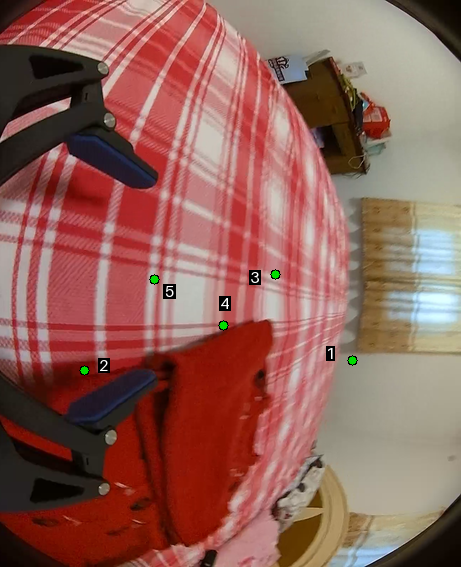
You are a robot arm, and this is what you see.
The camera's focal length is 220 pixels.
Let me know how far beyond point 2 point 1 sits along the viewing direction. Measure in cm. about 154.1 centimeters
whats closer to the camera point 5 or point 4 point 5
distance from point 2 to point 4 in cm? about 14.5 centimeters
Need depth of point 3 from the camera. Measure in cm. about 31.5 centimeters
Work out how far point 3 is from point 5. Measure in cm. about 20.5 centimeters
